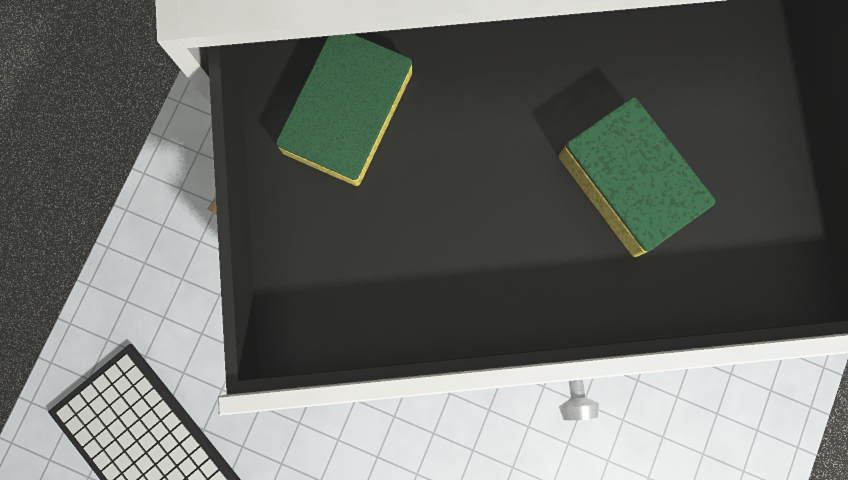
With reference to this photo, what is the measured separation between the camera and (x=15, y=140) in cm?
167.0

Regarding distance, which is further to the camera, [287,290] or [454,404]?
[454,404]

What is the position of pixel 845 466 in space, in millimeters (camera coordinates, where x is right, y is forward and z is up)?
(908, 1570, -488)

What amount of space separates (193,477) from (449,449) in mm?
322

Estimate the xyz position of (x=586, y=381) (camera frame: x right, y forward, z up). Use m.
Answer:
(0.211, 0.946, -0.183)

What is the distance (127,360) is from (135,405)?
5.8cm

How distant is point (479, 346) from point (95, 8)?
61.52 inches

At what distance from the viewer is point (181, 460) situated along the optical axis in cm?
91.2

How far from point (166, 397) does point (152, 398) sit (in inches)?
0.66

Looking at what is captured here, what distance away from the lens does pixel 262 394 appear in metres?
0.462

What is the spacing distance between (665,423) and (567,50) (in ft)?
1.843

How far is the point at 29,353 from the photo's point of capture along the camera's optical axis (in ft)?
5.239

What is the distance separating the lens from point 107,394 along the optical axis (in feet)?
3.027

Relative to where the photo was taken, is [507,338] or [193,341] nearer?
[507,338]

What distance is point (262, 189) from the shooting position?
1.844ft

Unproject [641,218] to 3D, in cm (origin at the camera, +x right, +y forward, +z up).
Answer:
(15.6, 52.4, 1.5)

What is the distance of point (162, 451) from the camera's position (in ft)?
2.994

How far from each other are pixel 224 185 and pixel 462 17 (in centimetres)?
19.7

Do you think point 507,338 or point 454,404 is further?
point 454,404

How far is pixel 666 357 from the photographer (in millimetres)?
467

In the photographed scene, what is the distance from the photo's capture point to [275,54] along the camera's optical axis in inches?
22.79
